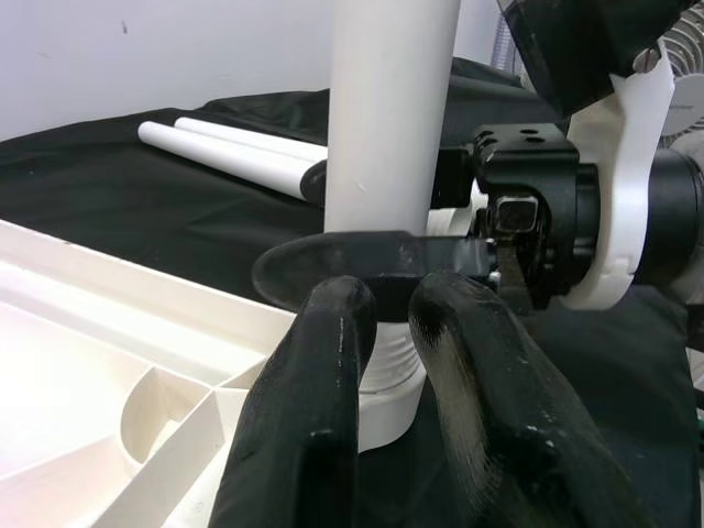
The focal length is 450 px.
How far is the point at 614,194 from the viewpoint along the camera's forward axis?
0.126 m

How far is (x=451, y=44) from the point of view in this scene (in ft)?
0.441

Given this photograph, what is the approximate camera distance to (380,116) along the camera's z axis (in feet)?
0.445

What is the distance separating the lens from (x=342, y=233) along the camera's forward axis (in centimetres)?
13.7

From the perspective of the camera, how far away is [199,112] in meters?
0.589

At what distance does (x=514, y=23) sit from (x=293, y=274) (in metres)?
0.093

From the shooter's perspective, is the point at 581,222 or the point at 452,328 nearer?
the point at 452,328

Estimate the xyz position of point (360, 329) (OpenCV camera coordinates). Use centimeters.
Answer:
(0.1, 1.2, 8.1)

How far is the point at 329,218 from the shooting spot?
6.10 inches

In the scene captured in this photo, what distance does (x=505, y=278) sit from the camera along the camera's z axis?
133 millimetres

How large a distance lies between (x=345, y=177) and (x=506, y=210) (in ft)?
0.169

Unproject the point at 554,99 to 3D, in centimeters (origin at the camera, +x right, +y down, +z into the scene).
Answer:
(5.6, -4.7, 12.5)

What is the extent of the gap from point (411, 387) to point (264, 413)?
126mm

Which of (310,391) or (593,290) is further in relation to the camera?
(593,290)

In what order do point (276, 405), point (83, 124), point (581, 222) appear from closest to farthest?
point (276, 405) < point (581, 222) < point (83, 124)

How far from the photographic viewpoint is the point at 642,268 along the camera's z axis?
0.141 metres

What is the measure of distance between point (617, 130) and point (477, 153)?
4.1 cm

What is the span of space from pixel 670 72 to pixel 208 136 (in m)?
0.474

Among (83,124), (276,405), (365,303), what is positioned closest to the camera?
(276,405)

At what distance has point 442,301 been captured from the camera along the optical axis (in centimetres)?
8.2

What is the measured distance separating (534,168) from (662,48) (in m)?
0.042

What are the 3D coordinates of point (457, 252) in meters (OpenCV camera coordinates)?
(0.030, -0.003, 0.130)

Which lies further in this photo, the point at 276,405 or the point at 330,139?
the point at 330,139
